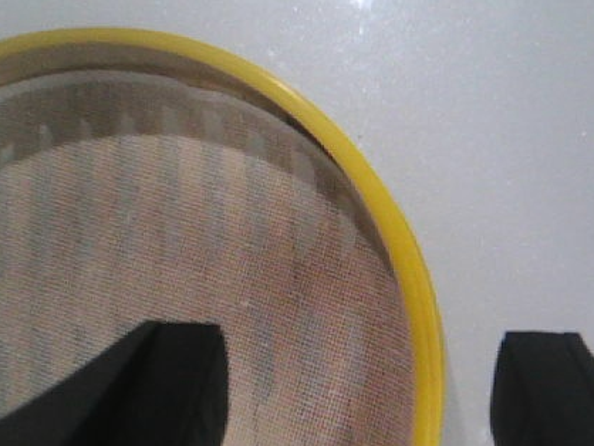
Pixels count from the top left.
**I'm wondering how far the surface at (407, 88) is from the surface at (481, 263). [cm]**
Approximately 7.4 cm

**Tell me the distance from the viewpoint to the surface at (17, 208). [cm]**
Approximately 27.6 cm

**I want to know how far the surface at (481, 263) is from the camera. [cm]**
Approximately 25.5 cm

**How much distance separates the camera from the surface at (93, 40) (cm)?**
Approximately 23.7 cm

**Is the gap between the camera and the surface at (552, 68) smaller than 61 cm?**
Yep

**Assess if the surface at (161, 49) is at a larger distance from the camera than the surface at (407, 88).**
Nope

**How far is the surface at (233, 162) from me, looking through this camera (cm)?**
Approximately 25.3 cm

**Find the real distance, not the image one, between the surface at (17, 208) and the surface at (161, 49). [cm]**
Approximately 9.1 cm

